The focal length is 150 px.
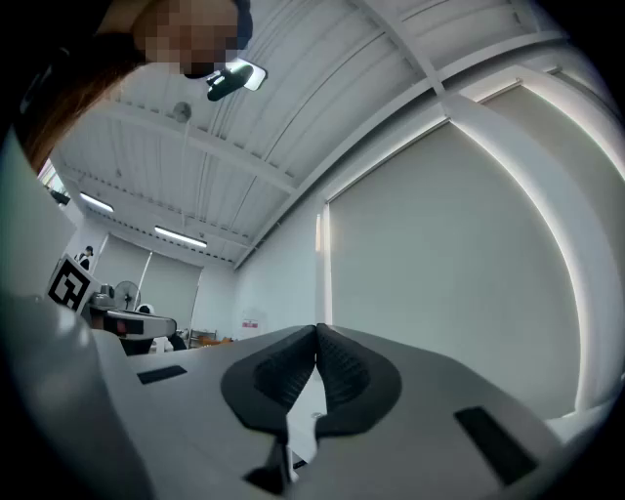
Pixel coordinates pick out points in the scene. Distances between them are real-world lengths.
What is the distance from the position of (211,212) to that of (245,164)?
164.5 centimetres

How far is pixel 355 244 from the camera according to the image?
1.300m

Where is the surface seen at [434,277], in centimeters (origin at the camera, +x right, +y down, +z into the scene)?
(69.3, 15.1, 71.8)

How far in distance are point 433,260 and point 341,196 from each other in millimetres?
1262

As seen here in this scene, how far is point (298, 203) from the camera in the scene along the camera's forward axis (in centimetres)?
225.9

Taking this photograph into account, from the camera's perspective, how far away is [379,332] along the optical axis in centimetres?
86.2

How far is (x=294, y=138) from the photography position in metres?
1.466

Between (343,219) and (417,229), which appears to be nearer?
(417,229)

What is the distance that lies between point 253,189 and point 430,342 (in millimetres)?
2668

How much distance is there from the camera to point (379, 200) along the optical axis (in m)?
1.234

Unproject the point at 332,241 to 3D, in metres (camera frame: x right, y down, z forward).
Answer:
(0.190, -0.109, 1.577)

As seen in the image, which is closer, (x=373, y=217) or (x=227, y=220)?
(x=373, y=217)

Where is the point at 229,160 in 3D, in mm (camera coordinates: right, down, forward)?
(-1037, -1116, 1493)

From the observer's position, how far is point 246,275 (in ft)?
12.080

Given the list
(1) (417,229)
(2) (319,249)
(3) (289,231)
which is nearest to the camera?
(1) (417,229)

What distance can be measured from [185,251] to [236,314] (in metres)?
2.926

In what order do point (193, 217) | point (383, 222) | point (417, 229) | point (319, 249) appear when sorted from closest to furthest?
1. point (417, 229)
2. point (383, 222)
3. point (319, 249)
4. point (193, 217)

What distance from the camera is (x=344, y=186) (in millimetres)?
1670

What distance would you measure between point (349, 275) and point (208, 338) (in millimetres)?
4936

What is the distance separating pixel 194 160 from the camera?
1600 millimetres

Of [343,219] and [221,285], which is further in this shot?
[221,285]

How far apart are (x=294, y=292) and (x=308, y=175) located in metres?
1.538

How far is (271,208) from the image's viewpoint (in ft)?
8.228
